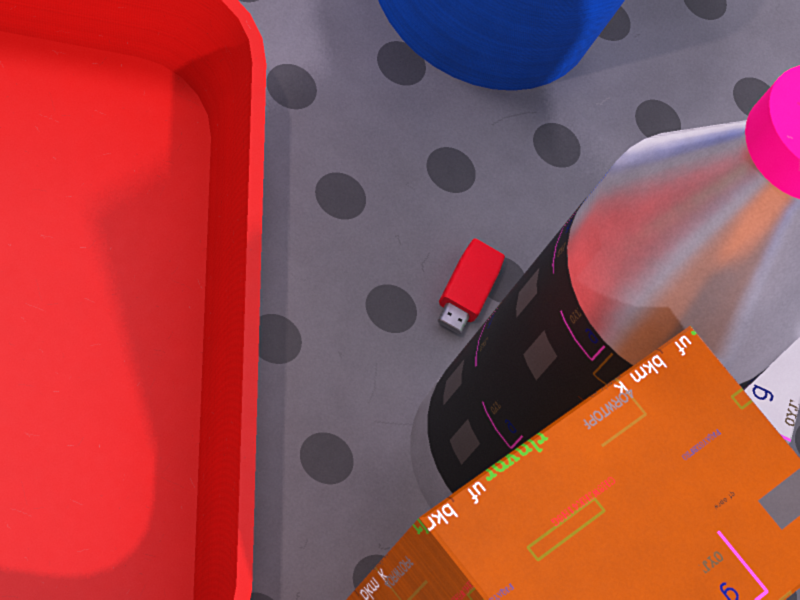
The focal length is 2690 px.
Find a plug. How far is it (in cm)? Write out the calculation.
Location: (469, 285)
Endpoints: (450, 278), (487, 296)
Span in the image = sqrt((487 - 450)**2 + (296 - 278)**2) = 41 px
True span ~ 1.2 cm
Distance = focal length * true span / span in the image = 2690 * 1.2 / 41 = 78.7 cm
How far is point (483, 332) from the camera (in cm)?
74.6
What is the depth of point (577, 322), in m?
0.686
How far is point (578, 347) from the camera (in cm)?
68.9
